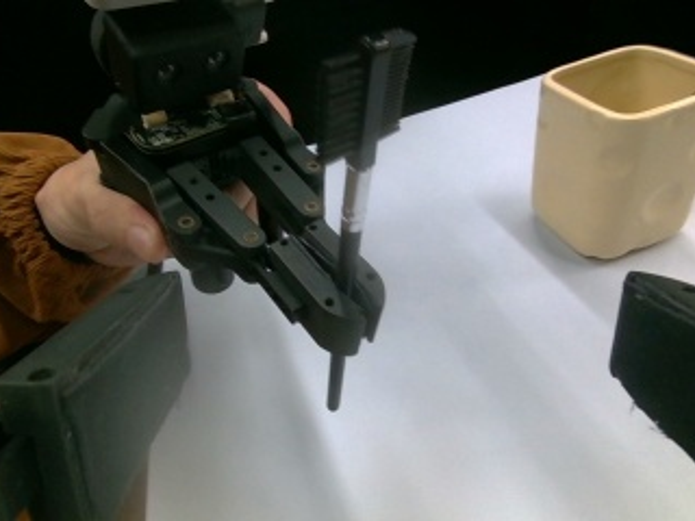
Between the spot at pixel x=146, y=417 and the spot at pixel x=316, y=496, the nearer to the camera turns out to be the spot at pixel x=146, y=417.
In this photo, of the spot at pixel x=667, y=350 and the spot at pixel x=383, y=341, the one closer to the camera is the spot at pixel x=667, y=350.
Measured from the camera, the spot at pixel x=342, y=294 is 14.5 centimetres away.
